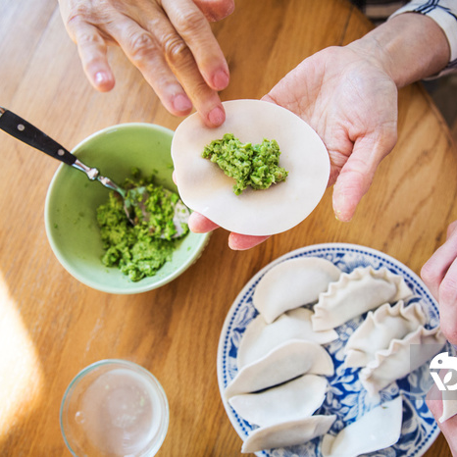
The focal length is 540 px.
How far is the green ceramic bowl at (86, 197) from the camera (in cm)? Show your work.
Endpoints: (126, 123), (126, 294)
Real size ≈ 13.4 cm
Size in the image = 294 - 123 = 171 px
Depth = focal length · real size / size in the image = 540 · 13.4 / 171 = 42.3 cm
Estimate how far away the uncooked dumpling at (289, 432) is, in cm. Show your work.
Endpoints: (243, 443), (333, 422)
Real size ≈ 6.9 cm
Size in the image = √((333 - 243)² + (443 - 422)²) = 92 px
Depth = focal length · real size / size in the image = 540 · 6.9 / 92 = 40.5 cm
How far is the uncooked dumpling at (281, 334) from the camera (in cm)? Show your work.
Endpoints: (237, 362), (336, 332)
Real size ≈ 8.4 cm
Size in the image = √((336 - 237)² + (362 - 332)²) = 103 px
Depth = focal length · real size / size in the image = 540 · 8.4 / 103 = 44.0 cm
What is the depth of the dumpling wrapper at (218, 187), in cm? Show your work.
Endpoints: (173, 167), (330, 167)
Real size ≈ 11.7 cm
Size in the image = 330 - 173 = 157 px
Depth = focal length · real size / size in the image = 540 · 11.7 / 157 = 40.2 cm
